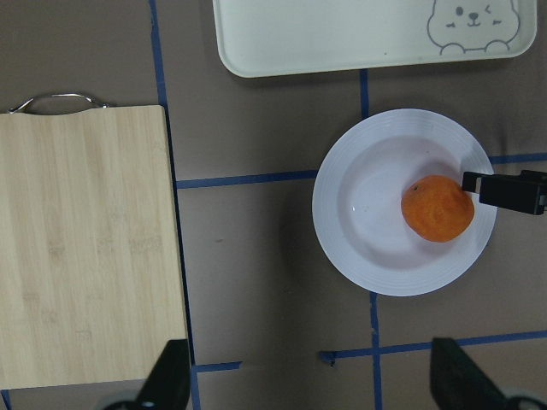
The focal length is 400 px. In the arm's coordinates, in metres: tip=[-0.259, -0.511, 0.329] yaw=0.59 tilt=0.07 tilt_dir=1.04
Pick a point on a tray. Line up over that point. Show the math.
Tray: pixel (267, 38)
Going straight down, the gripper lands at: (271, 230)
Offset right in the picture: about -0.002 m
Offset up in the picture: about 0.227 m
Picture right, in the arm's axes = (cos(yaw), sin(yaw)) = (cos(0.59), sin(0.59)) = (0.831, 0.556)
Picture up, in the arm's axes = (-sin(yaw), cos(yaw)) = (-0.556, 0.831)
Move = offset right * picture right + offset up * picture up = -0.002 * (0.831, 0.556) + 0.227 * (-0.556, 0.831) = (-0.128, 0.188) m
Target = tip + move = (-0.259, -0.511) + (-0.128, 0.188) = (-0.387, -0.323) m
Distance to move = sqrt((-0.128)^2 + 0.188^2) = 0.227 m
Lined up before moving (within 0.02 m)? 0.227 >= 0.02, so no
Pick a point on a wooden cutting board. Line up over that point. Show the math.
Wooden cutting board: pixel (91, 303)
Going straight down, the gripper lands at: (271, 230)
Offset right in the picture: about -0.220 m
Offset up in the picture: about -0.082 m
Picture right, in the arm's axes = (cos(yaw), sin(yaw)) = (cos(0.59), sin(0.59)) = (0.831, 0.556)
Picture up, in the arm's axes = (-sin(yaw), cos(yaw)) = (-0.556, 0.831)
Move = offset right * picture right + offset up * picture up = -0.220 * (0.831, 0.556) + (-0.082) * (-0.556, 0.831) = (-0.137, -0.190) m
Target = tip + move = (-0.259, -0.511) + (-0.137, -0.190) = (-0.396, -0.701) m
Distance to move = sqrt((-0.137)^2 + (-0.190)^2) = 0.234 m
Lined up before moving (within 0.02 m)? 0.234 >= 0.02, so no
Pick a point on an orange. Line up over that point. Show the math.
Orange: pixel (438, 208)
Going straight down, the gripper lands at: (271, 230)
Offset right in the picture: about 0.179 m
Offset up in the picture: about 0.030 m
Picture right, in the arm's axes = (cos(yaw), sin(yaw)) = (cos(0.59), sin(0.59)) = (0.831, 0.556)
Picture up, in the arm's axes = (-sin(yaw), cos(yaw)) = (-0.556, 0.831)
Move = offset right * picture right + offset up * picture up = 0.179 * (0.831, 0.556) + 0.030 * (-0.556, 0.831) = (0.132, 0.124) m
Target = tip + move = (-0.259, -0.511) + (0.132, 0.124) = (-0.127, -0.387) m
Distance to move = sqrt(0.132^2 + 0.124^2) = 0.181 m
Lined up before moving (within 0.02 m)? 0.181 >= 0.02, so no
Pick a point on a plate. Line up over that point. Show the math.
Plate: pixel (396, 147)
Going straight down, the gripper lands at: (271, 230)
Offset right in the picture: about 0.148 m
Offset up in the picture: about 0.099 m
Picture right, in the arm's axes = (cos(yaw), sin(yaw)) = (cos(0.59), sin(0.59)) = (0.831, 0.556)
Picture up, in the arm's axes = (-sin(yaw), cos(yaw)) = (-0.556, 0.831)
Move = offset right * picture right + offset up * picture up = 0.148 * (0.831, 0.556) + 0.099 * (-0.556, 0.831) = (0.068, 0.165) m
Target = tip + move = (-0.259, -0.511) + (0.068, 0.165) = (-0.191, -0.346) m
Distance to move = sqrt(0.068^2 + 0.165^2) = 0.178 m
Lined up before moving (within 0.02 m)? 0.178 >= 0.02, so no
